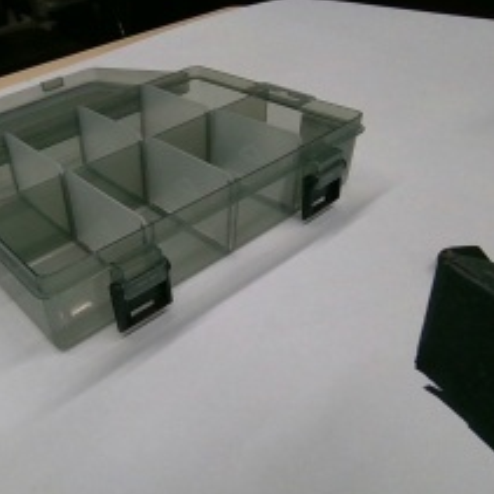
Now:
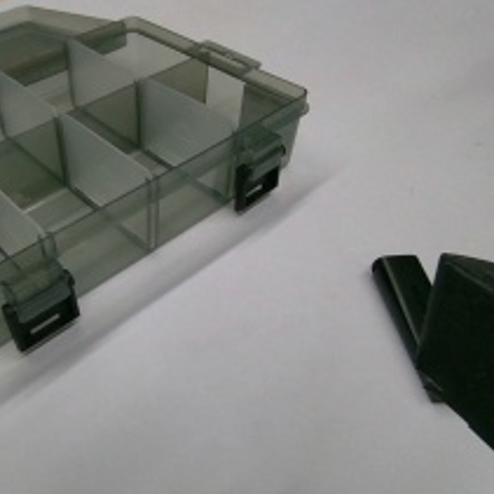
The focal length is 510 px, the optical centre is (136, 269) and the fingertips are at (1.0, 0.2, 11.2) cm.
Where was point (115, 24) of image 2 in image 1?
[178, 74]
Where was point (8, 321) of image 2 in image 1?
[113, 301]
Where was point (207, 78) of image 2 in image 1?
[266, 112]
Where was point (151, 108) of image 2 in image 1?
[220, 136]
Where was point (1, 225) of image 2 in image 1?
[97, 228]
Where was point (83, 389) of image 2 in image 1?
[180, 362]
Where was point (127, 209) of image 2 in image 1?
[210, 208]
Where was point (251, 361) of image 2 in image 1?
[332, 338]
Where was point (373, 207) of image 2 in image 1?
[431, 213]
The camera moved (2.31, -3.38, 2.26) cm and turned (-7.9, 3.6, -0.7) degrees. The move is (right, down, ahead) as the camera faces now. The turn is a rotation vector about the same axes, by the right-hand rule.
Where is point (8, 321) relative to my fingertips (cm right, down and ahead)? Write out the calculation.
Same point in image 1: (113, 301)
Lens distortion: small
Without the rotation = (113, 301) rotated by (7.9, -3.6, 0.7) degrees = (81, 230)
Parallax in y = 230 − 321 = -91 px
Pixels from centre = 230 − 269 = -39 px
Depth = (focal length × move down − pixels from centre × move ahead) / parallax = (510 × (-3.38) − (-39) × 2.26) / (-91) = (-1723.8 − (-88.14)) / (-91) = -1635.66 / (-91) = 18.0 cm
Right of the camera = (x − centre x) × depth / focal length = (8 − 136) × 18.0 / 510 = -4.5 cm
Down from the camera = (y − centre y) × depth / focal length = (321 − 269) × 18.0 / 510 = 1.8 cm
Offset = (right, down, depth) − fingertips = (-4.5, 1.8, 18.0) − (1.0, 0.2, 11.2) = (-5.5, 1.6, 6.8) cm
Between the fingers? no
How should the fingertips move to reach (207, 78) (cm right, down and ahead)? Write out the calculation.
Same point in image 1: (266, 112)
Lens distortion: small
Without the rotation = (266, 112) rotated by (7.9, -3.6, 0.7) degrees = (241, 36)
Parallax in y = 36 − 78 = -42 px
Pixels from centre = 36 − 269 = -233 px
Depth = (focal length × move down − pixels from centre × move ahead) / parallax = (510 × (-3.38) − (-233) × 2.26) / (-42) = (-1723.8 − (-526.58)) / (-42) = -1197.22 / (-42) = 28.5 cm
Right of the camera = (x − centre x) × depth / focal length = (207 − 136) × 28.5 / 510 = 4.0 cm
Down from the camera = (y − centre y) × depth / focal length = (78 − 269) × 28.5 / 510 = -10.7 cm
Offset = (right, down, depth) − fingertips = (4.0, -10.7, 28.5) − (1.0, 0.2, 11.2) = (3.0, -10.9, 17.3) cm
Between the fingers? no
